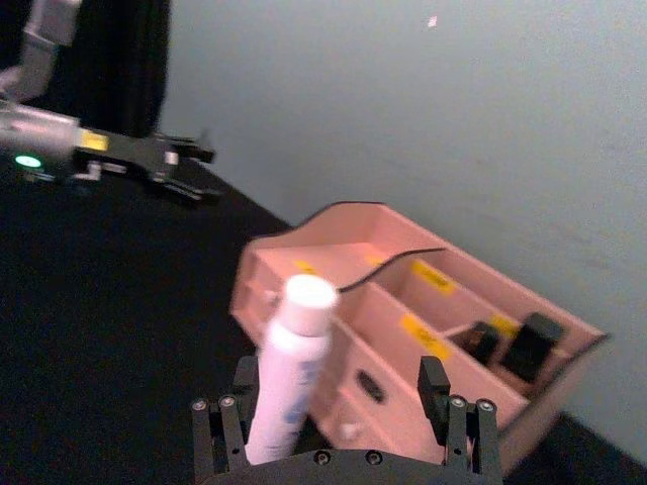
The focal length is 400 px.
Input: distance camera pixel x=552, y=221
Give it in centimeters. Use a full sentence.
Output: Measured from the camera, pixel x=552, y=221 is 43.9 cm away.
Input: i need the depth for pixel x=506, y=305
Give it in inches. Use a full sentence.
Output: Along the camera's viewing axis, pixel x=506, y=305 is 15.1 in out.
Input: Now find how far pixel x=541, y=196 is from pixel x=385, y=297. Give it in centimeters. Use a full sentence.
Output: A string stretched from pixel x=385, y=297 to pixel x=541, y=196 would measure 23.2 cm.
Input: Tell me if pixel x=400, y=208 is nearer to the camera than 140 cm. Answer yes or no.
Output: Yes
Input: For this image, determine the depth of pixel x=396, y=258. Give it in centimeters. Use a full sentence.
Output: From where the picture was taken, pixel x=396, y=258 is about 38.4 cm away.
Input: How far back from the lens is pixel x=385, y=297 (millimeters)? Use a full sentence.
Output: The camera sees pixel x=385, y=297 at a depth of 356 mm.
